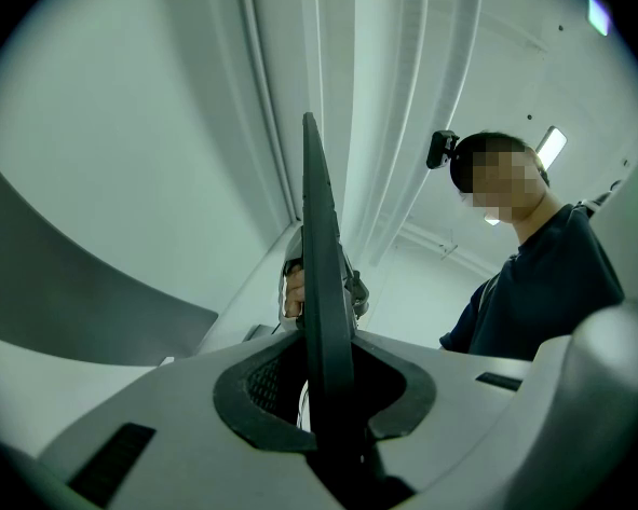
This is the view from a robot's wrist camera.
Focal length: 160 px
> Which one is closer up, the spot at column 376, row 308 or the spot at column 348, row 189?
the spot at column 348, row 189
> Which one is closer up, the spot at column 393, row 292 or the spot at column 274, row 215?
the spot at column 274, row 215
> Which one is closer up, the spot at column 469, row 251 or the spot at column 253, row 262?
the spot at column 253, row 262
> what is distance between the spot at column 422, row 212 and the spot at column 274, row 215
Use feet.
7.5 ft
